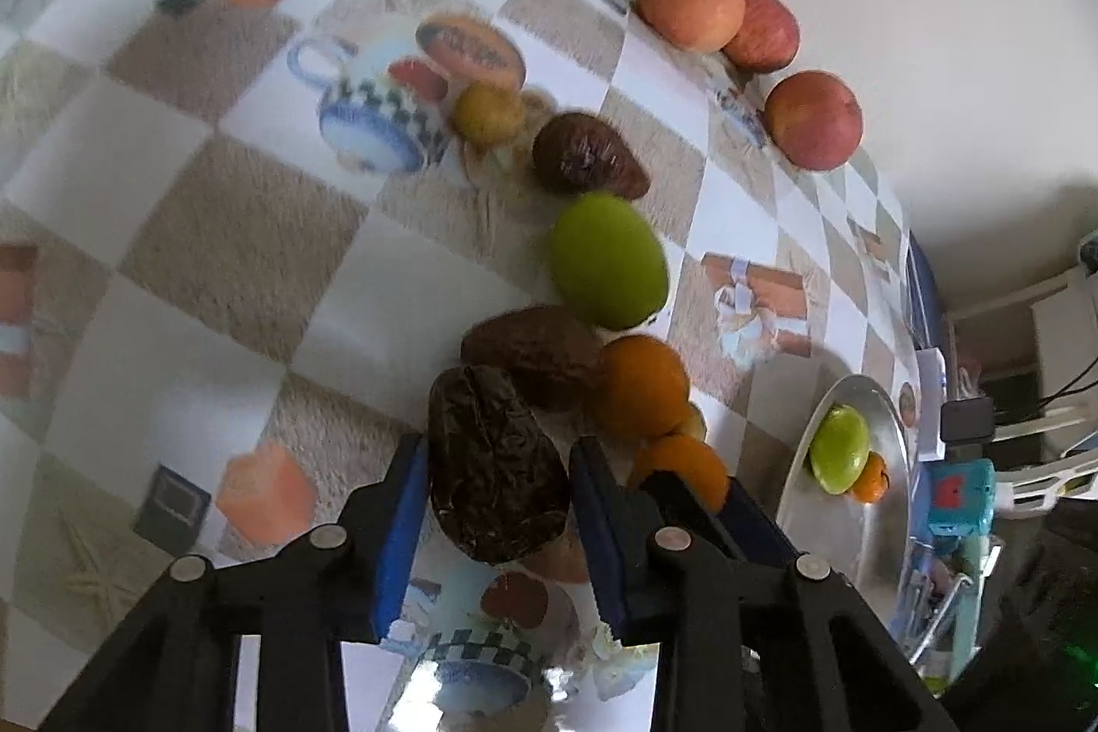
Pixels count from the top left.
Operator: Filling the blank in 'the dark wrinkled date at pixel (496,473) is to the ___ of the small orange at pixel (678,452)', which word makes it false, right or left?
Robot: right
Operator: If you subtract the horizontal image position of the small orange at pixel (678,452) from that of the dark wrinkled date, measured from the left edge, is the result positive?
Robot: no
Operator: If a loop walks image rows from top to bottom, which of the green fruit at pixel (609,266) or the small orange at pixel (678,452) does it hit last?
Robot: the small orange
